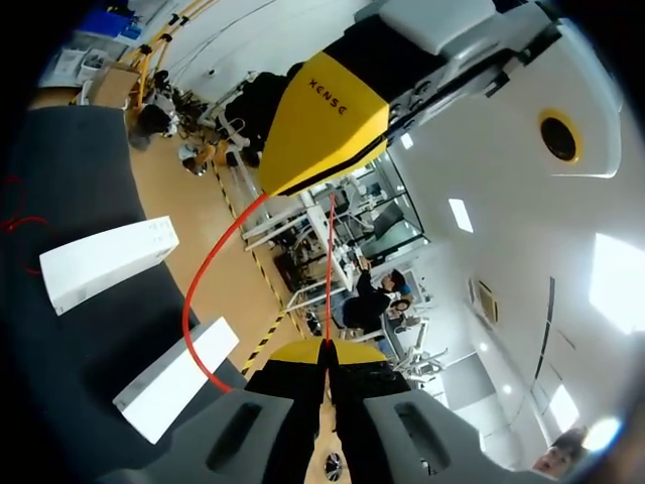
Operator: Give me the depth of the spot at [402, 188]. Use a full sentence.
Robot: In this image, the depth of the spot at [402, 188] is roughly 5.736 m.
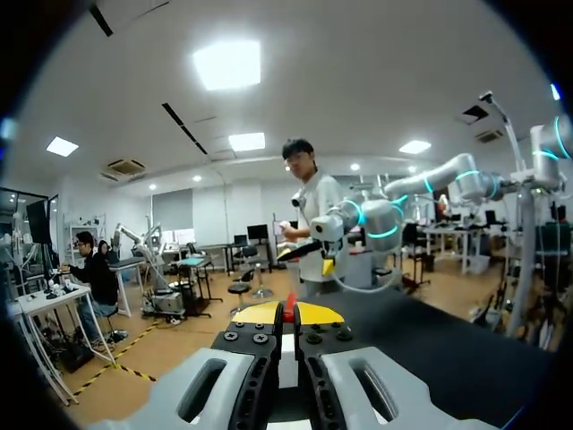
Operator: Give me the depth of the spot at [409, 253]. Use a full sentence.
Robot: In this image, the depth of the spot at [409, 253] is roughly 4.041 m.
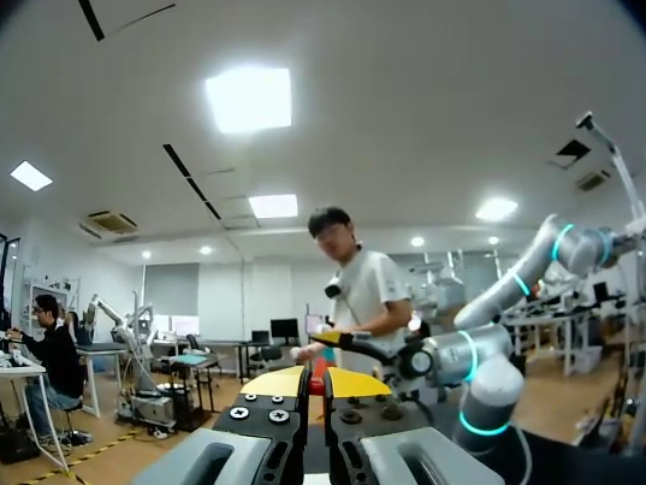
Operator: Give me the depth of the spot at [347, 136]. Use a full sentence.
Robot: In this image, the depth of the spot at [347, 136] is roughly 2.157 m.
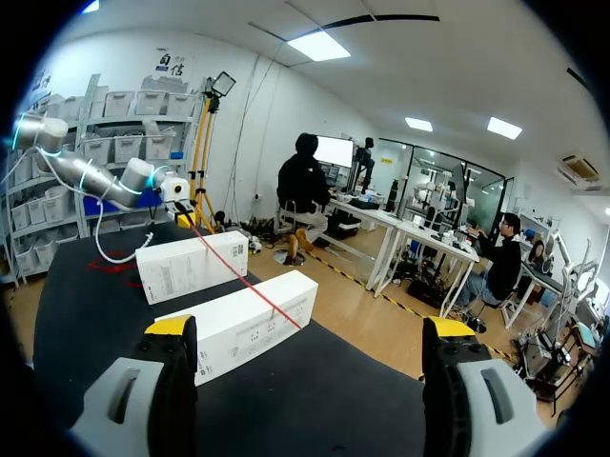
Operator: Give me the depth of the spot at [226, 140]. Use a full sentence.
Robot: In this image, the depth of the spot at [226, 140] is roughly 2.305 m.
